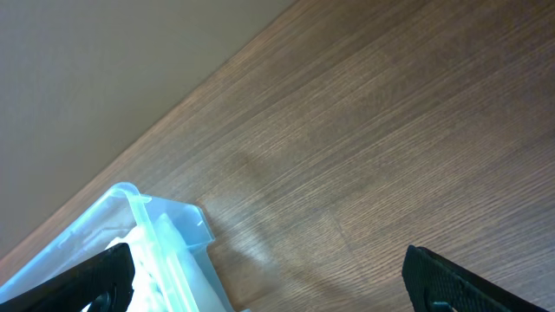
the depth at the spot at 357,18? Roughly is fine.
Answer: 39 cm
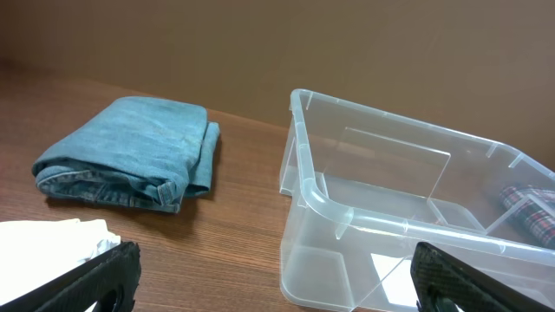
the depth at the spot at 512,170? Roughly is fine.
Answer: 46 cm
